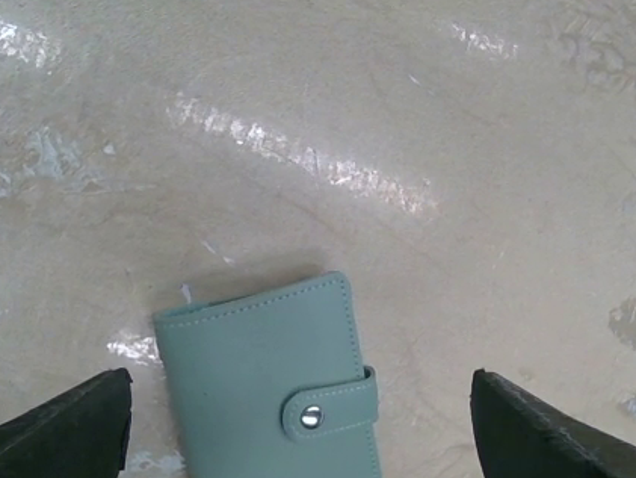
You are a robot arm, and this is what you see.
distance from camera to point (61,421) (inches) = 4
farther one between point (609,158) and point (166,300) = point (609,158)
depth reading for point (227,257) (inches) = 9
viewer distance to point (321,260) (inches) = 9
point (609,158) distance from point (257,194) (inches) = 7
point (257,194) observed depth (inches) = 9
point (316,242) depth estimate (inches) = 9
